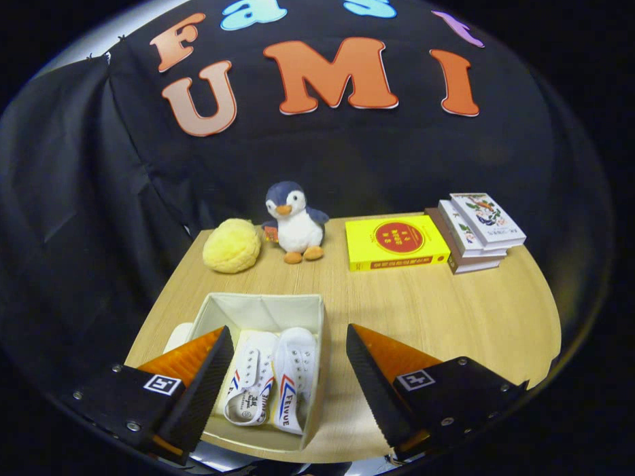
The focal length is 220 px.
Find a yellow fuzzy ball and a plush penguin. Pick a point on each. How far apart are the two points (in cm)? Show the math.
Yellow fuzzy ball: at (232, 245), depth ≈ 54.8 cm
Plush penguin: at (295, 221), depth ≈ 55.2 cm
Difference in the image plane ≈ 17.3 cm
Depth difference = 55.2 - 54.8 = 0.4 cm
Total distance = √(difference in the image plane² + depth difference²) = √(17.3² + 0.4²) = 17.3 cm
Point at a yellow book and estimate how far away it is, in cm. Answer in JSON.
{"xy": [397, 242], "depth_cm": 52.6}
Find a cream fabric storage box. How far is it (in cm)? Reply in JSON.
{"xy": [263, 307], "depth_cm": 33.1}
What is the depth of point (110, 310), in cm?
68.8
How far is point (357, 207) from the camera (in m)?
0.785
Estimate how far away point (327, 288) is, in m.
0.501
